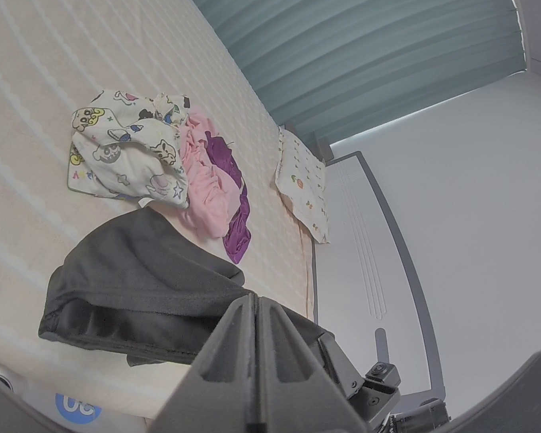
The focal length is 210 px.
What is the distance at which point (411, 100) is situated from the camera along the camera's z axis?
136.6 centimetres

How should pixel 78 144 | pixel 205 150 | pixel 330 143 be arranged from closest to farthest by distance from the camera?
pixel 78 144 → pixel 205 150 → pixel 330 143

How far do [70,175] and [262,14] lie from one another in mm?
1578

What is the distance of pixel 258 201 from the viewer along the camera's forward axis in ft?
2.36

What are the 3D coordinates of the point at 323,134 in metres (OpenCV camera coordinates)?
(0.475, -0.708, 1.712)

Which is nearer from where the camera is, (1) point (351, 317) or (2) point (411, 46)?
(1) point (351, 317)

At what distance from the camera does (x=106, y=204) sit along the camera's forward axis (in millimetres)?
260

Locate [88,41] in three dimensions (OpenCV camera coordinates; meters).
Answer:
(-0.370, -0.353, 0.232)

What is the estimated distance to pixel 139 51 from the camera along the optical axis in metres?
0.36

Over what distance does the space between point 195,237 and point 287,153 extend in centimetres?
81.7

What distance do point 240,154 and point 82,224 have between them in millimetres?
563

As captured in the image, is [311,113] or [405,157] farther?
[311,113]

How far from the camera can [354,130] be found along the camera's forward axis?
163.8 centimetres

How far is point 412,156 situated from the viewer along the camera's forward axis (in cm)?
115.1

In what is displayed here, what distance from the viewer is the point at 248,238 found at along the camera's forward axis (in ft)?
1.77

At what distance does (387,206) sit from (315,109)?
1006mm

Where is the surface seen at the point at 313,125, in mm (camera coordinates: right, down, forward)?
(375, -772, 1657)

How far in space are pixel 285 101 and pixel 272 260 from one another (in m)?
1.35

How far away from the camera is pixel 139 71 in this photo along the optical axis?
1.178 ft

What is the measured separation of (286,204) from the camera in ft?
3.09

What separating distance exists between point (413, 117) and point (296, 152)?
112.3cm

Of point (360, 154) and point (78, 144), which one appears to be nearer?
point (78, 144)

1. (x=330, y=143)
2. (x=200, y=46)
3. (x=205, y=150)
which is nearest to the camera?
(x=205, y=150)
